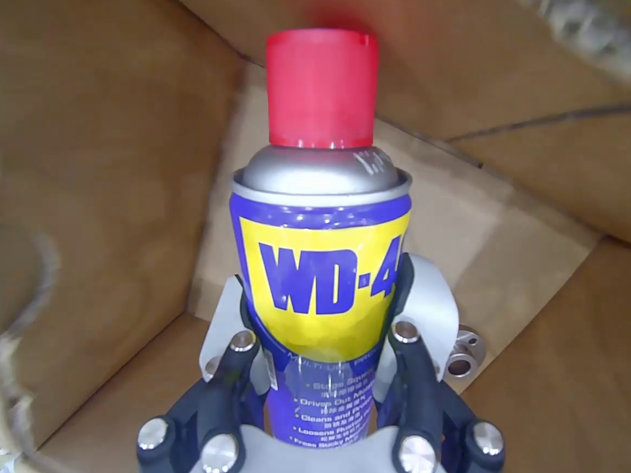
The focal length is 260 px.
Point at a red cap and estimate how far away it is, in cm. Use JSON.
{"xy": [322, 75], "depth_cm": 6.5}
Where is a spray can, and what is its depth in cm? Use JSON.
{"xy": [320, 207], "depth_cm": 6.9}
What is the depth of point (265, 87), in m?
0.167
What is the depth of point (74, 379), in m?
0.133
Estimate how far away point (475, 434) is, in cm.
6.7
